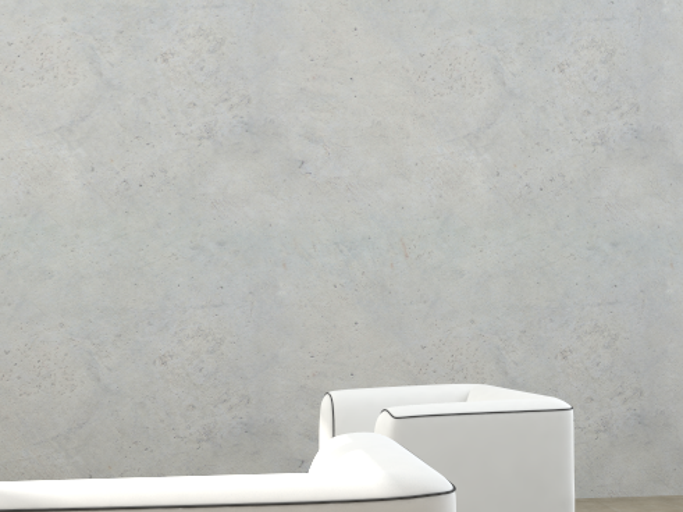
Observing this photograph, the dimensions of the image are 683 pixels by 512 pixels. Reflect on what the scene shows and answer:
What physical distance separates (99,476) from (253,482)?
377 centimetres

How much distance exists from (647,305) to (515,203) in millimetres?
888

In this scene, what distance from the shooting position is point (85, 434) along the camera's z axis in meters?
6.08

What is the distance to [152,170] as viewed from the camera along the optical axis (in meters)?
6.14

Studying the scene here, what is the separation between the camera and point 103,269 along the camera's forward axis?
20.0ft

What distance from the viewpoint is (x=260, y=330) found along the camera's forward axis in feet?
20.3

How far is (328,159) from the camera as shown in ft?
20.5

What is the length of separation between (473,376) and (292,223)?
1.21 meters

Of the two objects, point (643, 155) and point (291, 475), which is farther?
point (643, 155)

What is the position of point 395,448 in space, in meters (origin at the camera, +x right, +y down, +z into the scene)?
(0.13, 0.46, 2.97)

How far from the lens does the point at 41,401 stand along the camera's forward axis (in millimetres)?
6059

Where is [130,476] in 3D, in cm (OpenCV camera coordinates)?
(-103, 107, 610)

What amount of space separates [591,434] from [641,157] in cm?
148

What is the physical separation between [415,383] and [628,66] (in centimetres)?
202

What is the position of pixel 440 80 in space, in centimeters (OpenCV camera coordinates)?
(51, -91, 633)

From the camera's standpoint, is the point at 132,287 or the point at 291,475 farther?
the point at 132,287

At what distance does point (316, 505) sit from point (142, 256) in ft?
12.5

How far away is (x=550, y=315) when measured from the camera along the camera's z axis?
6366 millimetres

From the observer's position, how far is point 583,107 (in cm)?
642

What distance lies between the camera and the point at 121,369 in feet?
20.0
